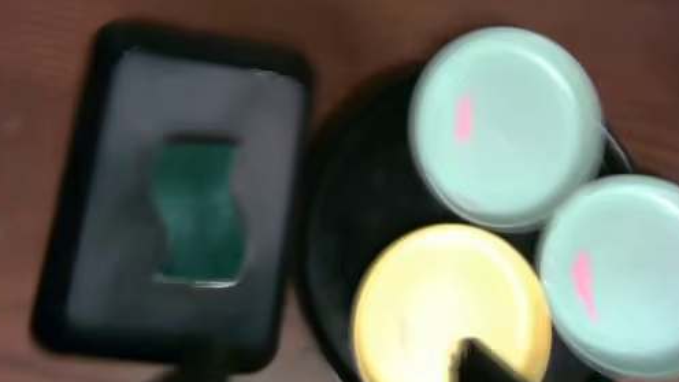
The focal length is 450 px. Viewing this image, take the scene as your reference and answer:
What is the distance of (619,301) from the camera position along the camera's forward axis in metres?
0.423

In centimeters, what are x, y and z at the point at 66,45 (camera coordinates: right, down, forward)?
(-24.4, -12.9, 39.8)

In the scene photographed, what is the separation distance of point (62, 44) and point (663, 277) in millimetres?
604

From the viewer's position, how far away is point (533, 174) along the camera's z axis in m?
0.435

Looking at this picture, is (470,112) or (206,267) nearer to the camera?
(206,267)

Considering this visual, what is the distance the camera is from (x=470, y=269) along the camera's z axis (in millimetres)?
415

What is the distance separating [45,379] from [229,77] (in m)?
0.300

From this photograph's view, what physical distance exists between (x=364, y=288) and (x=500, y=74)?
0.243 m

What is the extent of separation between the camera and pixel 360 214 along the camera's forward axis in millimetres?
415

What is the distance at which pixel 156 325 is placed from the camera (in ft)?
1.230

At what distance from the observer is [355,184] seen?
0.418 m

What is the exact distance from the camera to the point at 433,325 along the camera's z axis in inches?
15.94

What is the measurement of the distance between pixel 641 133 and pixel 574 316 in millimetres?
215

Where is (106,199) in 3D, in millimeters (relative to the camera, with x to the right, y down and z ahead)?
(-201, 7, 383)

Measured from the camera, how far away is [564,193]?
0.427 meters

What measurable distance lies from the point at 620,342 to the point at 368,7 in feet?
1.334

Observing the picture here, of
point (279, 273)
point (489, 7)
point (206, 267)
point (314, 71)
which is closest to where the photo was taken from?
point (206, 267)

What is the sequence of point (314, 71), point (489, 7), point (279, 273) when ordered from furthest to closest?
point (489, 7), point (314, 71), point (279, 273)

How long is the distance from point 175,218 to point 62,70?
0.174 meters

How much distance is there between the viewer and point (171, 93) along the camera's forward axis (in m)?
0.404

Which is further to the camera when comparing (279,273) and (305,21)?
(305,21)

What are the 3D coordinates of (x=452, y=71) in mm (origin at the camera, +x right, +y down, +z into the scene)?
(106, -112, 420)

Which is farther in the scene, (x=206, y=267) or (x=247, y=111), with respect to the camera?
(x=247, y=111)
